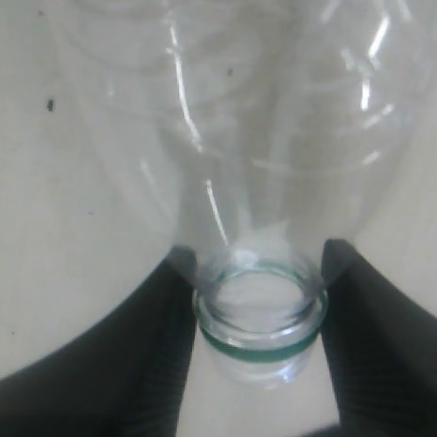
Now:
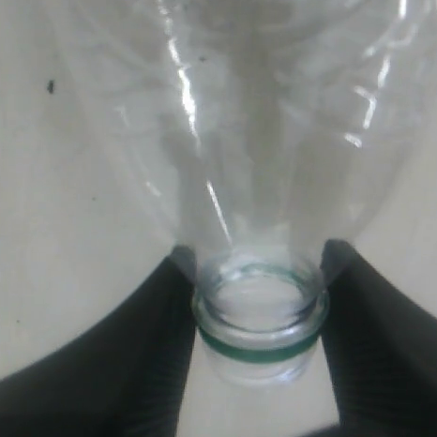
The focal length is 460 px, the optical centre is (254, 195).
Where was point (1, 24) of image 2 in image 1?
[2, 44]
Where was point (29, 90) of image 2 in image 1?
[28, 107]
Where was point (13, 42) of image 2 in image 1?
[14, 61]
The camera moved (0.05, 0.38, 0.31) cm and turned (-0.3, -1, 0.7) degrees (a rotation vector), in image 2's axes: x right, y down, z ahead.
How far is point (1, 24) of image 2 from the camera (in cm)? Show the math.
Match in image 1: (2, 44)
Lens distortion: small
Without the rotation = (2, 44) rotated by (0.3, 1, -0.7) degrees = (10, 46)
Shift in y = 46 - 24 = 22 px
Pixels from centre = 46 - 195 = -149 px
Depth = (focal length · move down - pixels from centre · move ahead) / shift = (460 · 0.38 - (-149) · 0.31) / 22 = (174.8 - (-46.19)) / 22 = 220.99 / 22 = 10.0 cm
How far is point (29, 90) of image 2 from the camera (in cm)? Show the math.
Match in image 1: (28, 107)
Lens distortion: small
Without the rotation = (28, 107) rotated by (0.3, 1, -0.7) degrees = (37, 108)
Shift in y = 108 - 90 = 18 px
Pixels from centre = 108 - 195 = -87 px
Depth = (focal length · move down - pixels from centre · move ahead) / shift = (460 · 0.38 - (-87) · 0.31) / 18 = (174.8 - (-26.97)) / 18 = 201.77 / 18 = 11.2 cm
